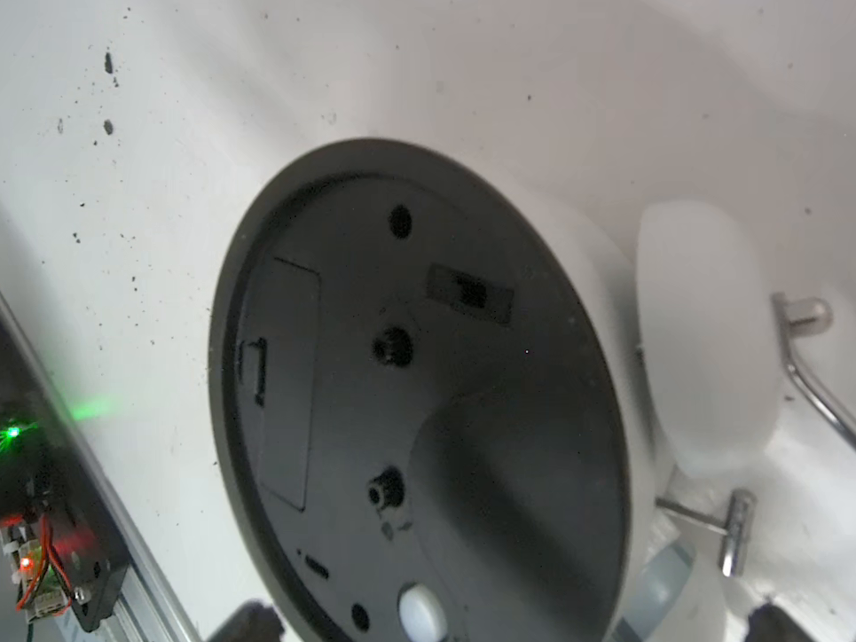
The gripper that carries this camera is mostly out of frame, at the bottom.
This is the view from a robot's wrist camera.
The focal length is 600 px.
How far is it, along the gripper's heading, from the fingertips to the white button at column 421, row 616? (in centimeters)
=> 2.2 centimeters
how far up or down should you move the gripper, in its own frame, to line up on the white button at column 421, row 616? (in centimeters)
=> down: 2.5 centimeters
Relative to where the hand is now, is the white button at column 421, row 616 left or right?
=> left
